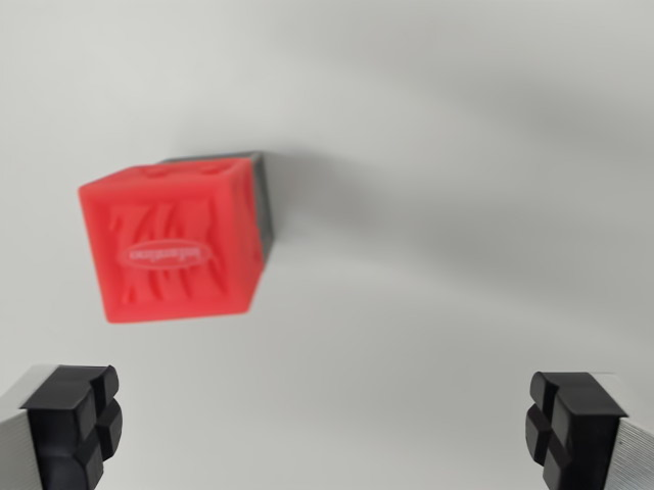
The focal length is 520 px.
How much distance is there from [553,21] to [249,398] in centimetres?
27.8

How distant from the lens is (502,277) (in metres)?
0.307

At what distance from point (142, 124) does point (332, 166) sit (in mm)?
106

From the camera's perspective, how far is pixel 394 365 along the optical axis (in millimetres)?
324

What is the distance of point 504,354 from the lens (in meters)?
0.322

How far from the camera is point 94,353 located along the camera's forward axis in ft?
1.059

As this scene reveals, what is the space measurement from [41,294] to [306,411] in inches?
6.95

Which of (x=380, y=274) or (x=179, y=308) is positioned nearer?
(x=179, y=308)

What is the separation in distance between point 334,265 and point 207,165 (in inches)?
4.12

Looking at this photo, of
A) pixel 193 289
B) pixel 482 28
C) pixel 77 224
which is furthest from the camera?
pixel 77 224

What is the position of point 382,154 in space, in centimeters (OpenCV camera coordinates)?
(2.7, -5.1, 28.8)

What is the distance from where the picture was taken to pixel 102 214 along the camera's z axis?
0.188 metres

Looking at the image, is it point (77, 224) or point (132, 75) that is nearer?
point (132, 75)

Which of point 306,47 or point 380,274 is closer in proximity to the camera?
point 306,47

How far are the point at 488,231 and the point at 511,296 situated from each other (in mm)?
44

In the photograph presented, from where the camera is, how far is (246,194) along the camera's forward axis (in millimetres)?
222

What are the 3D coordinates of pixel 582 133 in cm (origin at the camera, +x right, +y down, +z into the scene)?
(13.5, -6.2, 28.4)

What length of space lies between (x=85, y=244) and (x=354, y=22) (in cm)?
19.6

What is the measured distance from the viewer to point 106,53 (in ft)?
0.899

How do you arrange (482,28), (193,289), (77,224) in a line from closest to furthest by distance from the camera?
(193,289) → (482,28) → (77,224)

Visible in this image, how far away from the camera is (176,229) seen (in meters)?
0.190

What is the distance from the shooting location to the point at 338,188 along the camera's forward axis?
0.961 ft

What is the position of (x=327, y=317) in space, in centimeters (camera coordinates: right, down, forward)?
(-0.5, 4.4, 31.5)
